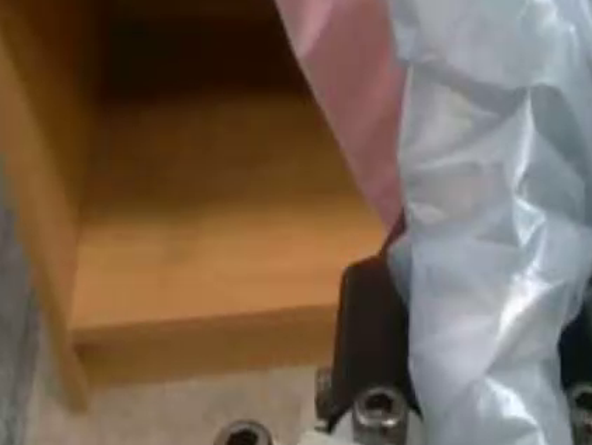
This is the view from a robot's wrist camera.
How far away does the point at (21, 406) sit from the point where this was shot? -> The point at (21, 406) appears at a camera distance of 0.529 m.
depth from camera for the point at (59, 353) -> The scene depth at the point at (59, 353) is 0.488 m.
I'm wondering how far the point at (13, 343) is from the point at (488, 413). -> The estimated distance from the point at (13, 343) to the point at (488, 413) is 0.532 m.
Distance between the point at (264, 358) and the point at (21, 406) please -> Between the point at (264, 358) and the point at (21, 406), the distance is 0.178 m.
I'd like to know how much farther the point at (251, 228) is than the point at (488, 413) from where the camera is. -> Seen from the camera, the point at (251, 228) lies further off than the point at (488, 413) by about 0.443 m.
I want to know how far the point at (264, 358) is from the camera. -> Along the camera's viewing axis, the point at (264, 358) is 0.530 m out.
